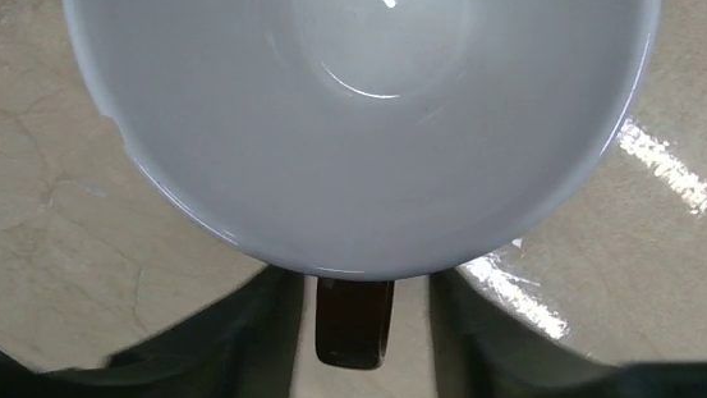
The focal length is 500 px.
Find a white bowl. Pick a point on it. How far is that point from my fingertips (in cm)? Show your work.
Where the fingertips would meet: at (365, 263), depth ~ 14.8 cm
White bowl: at (363, 68), depth ~ 16.0 cm
Ahead = object depth - fingertip depth = 16.0 - 14.8 = 1.2 cm
Right of the fingertips ~ -0.1 cm
Down from the fingertips ~ -6.0 cm
Straight-line distance = sqrt(ahead**2 + right**2 + down**2) = sqrt(1.2**2 + (-0.1)**2 + (-6.0)**2) = 6.1 cm
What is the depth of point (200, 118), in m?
0.113
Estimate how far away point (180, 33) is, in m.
0.113
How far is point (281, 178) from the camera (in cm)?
11.7
